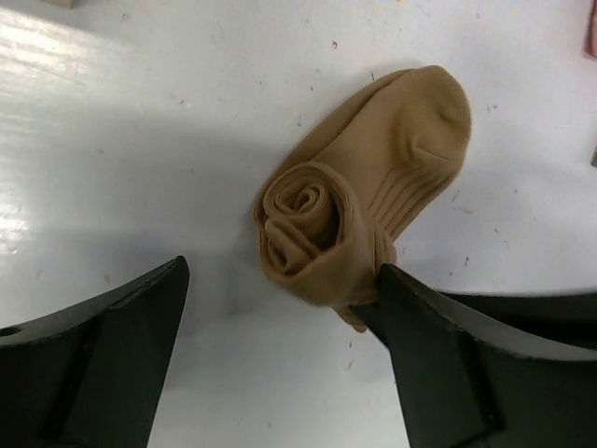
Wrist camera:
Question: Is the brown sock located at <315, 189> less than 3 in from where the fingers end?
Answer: yes

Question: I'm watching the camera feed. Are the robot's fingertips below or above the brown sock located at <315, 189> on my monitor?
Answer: below

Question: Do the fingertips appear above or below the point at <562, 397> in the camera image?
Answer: above

